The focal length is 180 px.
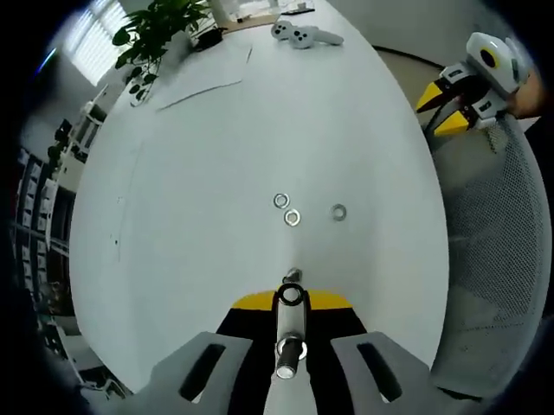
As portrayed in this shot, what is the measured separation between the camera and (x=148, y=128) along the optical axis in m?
0.328

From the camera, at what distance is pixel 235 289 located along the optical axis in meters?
0.205

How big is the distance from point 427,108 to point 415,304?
244 mm

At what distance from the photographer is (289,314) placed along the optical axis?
0.189 metres

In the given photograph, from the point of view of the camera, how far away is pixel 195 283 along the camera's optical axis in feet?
0.704

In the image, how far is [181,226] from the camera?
23.9 centimetres

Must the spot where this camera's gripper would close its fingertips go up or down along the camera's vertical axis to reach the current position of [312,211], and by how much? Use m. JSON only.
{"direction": "up", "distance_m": 0.049}

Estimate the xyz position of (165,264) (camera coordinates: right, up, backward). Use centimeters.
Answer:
(-18.5, -8.3, -22.9)

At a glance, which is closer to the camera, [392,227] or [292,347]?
[292,347]

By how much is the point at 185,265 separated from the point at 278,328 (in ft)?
0.497

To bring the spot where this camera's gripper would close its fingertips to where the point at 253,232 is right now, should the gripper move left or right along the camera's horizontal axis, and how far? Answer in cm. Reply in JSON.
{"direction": "left", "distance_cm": 3.8}

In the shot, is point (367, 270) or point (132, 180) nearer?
point (367, 270)

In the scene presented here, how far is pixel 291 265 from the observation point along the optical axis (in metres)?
0.203

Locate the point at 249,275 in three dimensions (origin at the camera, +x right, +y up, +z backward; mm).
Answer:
(-44, -78, -207)

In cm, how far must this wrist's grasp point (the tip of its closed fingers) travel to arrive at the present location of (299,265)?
8.0

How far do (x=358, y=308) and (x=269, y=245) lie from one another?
0.427 ft

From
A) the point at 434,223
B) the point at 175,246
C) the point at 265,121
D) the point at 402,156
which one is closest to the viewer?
the point at 434,223

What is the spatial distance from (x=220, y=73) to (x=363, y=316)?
54.1cm

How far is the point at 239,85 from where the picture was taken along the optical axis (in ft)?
0.987

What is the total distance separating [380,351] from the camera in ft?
0.145

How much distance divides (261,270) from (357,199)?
0.142 m

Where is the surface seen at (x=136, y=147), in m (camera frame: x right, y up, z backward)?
(-0.372, 0.156, -0.319)

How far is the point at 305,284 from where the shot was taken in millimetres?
195

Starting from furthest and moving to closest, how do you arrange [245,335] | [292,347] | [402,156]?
[402,156]
[292,347]
[245,335]

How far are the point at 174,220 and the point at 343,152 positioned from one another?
26.5 cm

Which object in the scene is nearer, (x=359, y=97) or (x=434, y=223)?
(x=434, y=223)

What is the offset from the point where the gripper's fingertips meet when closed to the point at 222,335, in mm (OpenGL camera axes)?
(-23, 0, 67)
